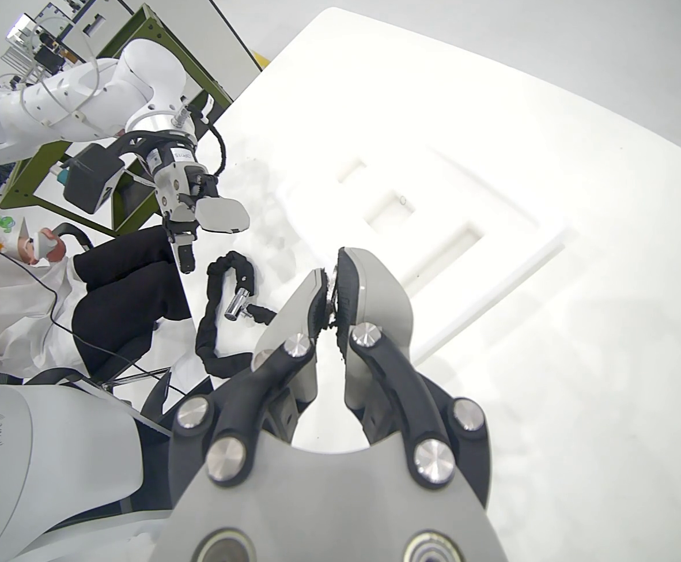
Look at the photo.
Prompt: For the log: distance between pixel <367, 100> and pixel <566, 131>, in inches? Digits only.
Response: 11.2

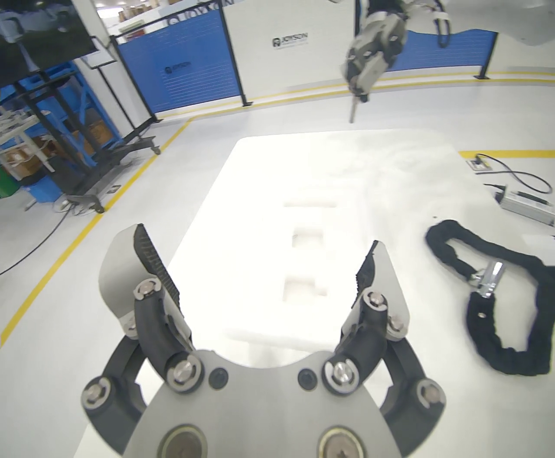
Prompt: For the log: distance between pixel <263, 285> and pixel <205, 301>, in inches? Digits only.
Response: 3.9

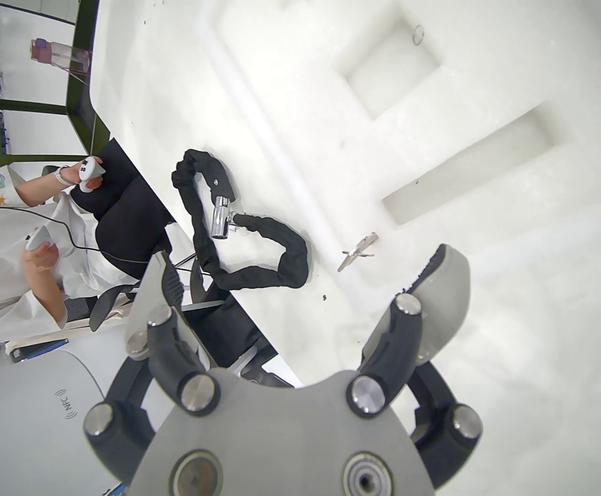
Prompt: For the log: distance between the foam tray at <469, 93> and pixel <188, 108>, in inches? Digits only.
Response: 12.1

